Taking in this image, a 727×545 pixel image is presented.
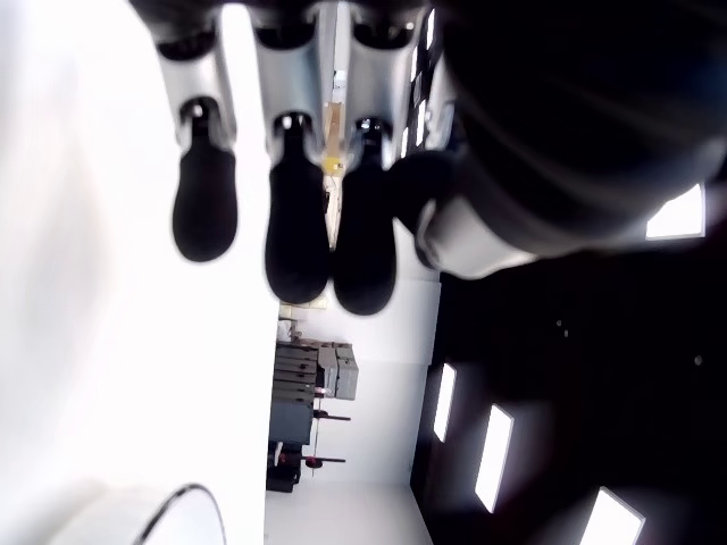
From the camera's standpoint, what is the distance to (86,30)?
9.3 cm

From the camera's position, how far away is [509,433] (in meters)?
3.205

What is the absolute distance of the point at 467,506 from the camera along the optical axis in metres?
3.518

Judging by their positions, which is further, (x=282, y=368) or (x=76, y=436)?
(x=282, y=368)

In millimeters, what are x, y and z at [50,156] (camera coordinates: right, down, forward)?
(-74, -28, 91)

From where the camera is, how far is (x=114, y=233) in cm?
13.4

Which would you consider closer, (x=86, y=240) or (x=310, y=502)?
(x=86, y=240)

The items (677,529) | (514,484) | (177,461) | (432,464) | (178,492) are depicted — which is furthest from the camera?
(432,464)

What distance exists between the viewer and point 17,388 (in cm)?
8.1

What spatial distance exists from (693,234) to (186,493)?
2.270m

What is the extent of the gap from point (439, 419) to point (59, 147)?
442.2 centimetres

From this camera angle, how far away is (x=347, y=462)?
421.3 cm

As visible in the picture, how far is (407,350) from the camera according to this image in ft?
14.286

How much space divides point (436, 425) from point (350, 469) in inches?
36.08

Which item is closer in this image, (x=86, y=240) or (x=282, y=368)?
(x=86, y=240)

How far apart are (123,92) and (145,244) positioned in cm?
6.1

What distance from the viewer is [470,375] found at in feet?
13.281

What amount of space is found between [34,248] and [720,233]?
9.137ft

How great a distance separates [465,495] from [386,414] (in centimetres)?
108.9

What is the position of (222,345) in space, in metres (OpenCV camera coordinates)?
(-0.098, 0.050, 0.324)

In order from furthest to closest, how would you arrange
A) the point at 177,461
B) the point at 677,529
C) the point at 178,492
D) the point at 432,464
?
the point at 432,464
the point at 677,529
the point at 177,461
the point at 178,492

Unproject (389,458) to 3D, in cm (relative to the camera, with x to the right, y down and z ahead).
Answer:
(26.6, 174.3, 428.0)

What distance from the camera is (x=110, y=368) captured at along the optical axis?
0.445 ft
